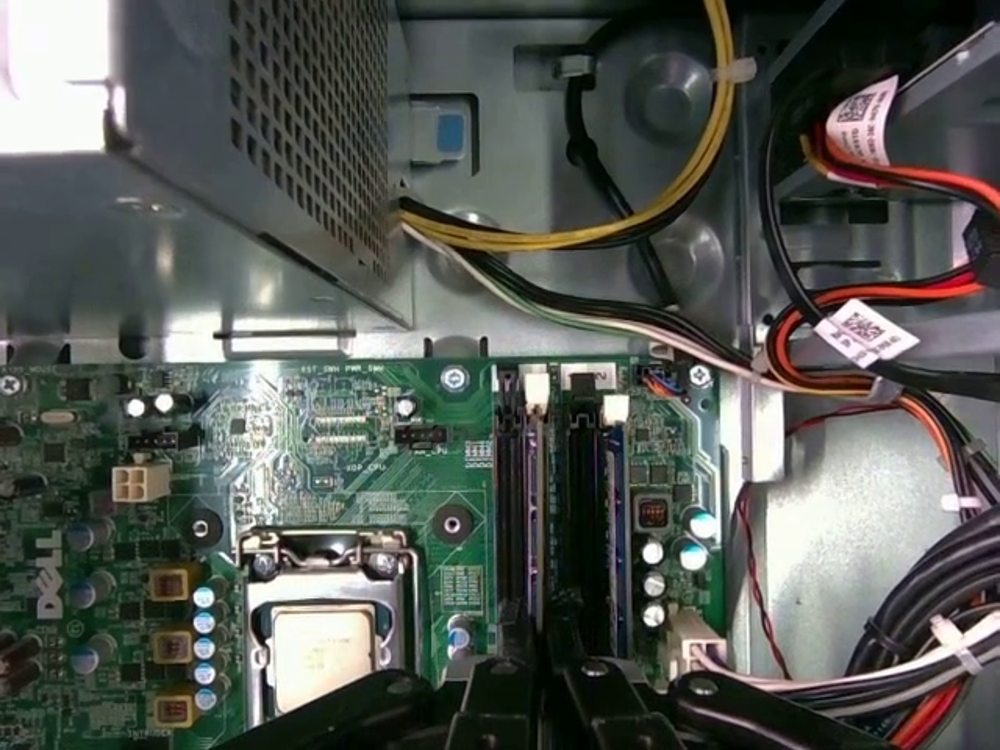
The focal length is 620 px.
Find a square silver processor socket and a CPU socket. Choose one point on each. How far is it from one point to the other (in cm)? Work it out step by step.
Square silver processor socket: pixel (324, 644), depth ≈ 17.7 cm
CPU socket: pixel (332, 613), depth ≈ 17.7 cm
Gap in the image plane ≈ 0.9 cm
Depth gap = 17.7 - 17.7 = 0.0 cm
Distance = sqrt(gap in the image plane^2 + depth gap^2) = sqrt(0.9^2 + 0.0^2) = 0.9 cm
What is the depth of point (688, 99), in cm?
19.4
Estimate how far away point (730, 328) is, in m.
0.19
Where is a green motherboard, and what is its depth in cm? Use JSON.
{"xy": [144, 472], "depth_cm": 17.4}
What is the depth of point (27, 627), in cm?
18.3
